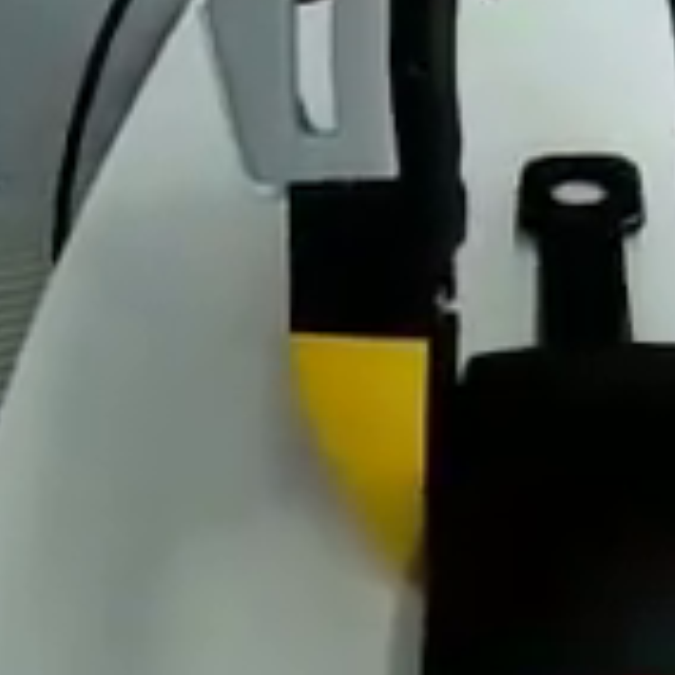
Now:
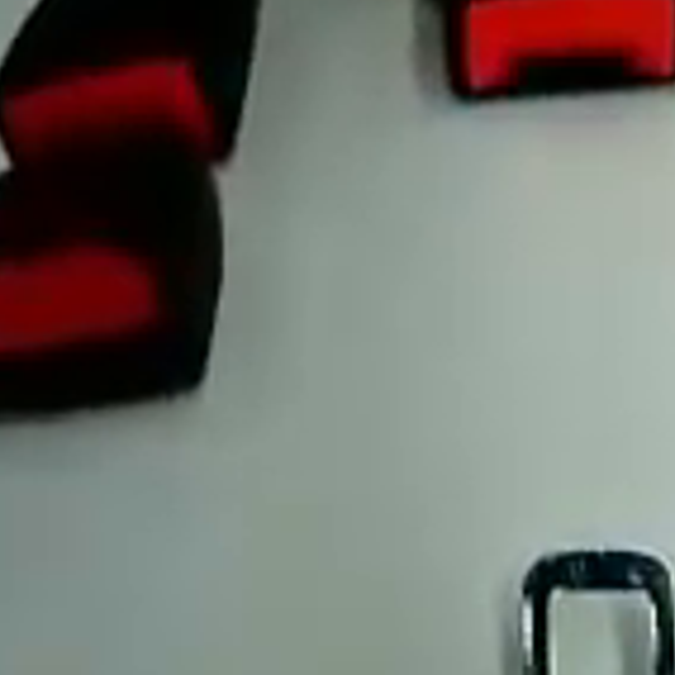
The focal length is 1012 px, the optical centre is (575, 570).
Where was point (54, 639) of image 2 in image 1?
out of view
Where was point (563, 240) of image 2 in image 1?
out of view
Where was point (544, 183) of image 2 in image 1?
out of view
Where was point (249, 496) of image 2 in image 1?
out of view
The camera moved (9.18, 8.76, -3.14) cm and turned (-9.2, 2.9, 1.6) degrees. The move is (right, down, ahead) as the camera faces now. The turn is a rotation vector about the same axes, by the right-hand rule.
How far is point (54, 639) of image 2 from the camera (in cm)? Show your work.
Same point in image 1: out of view, so can't triangulate
Depth by eye ≈ 15.3 cm
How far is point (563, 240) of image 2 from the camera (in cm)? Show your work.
Same point in image 1: out of view, so can't triangulate
Depth by eye ≈ 18.5 cm
